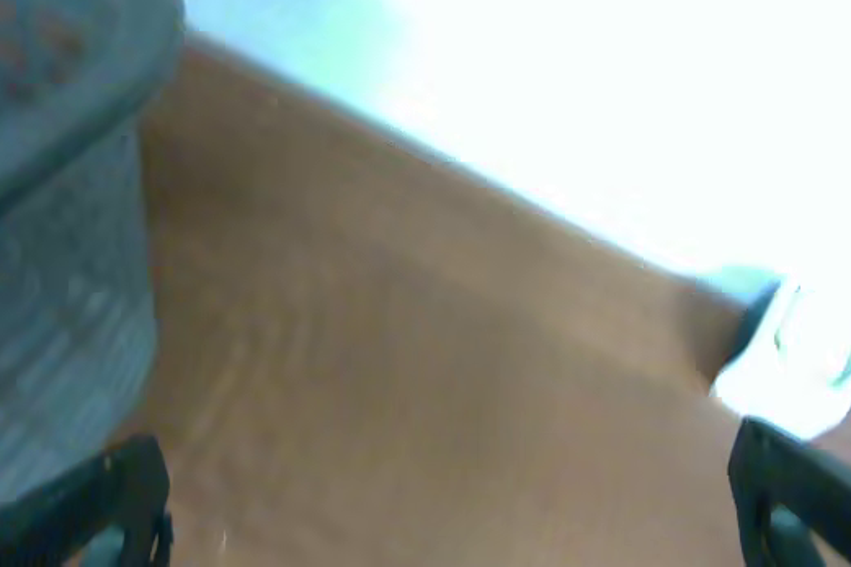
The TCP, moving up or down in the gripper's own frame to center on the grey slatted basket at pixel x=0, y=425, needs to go 76 mm down.
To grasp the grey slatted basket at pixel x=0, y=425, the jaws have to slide left.
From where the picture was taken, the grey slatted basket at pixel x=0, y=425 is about 211 mm away.
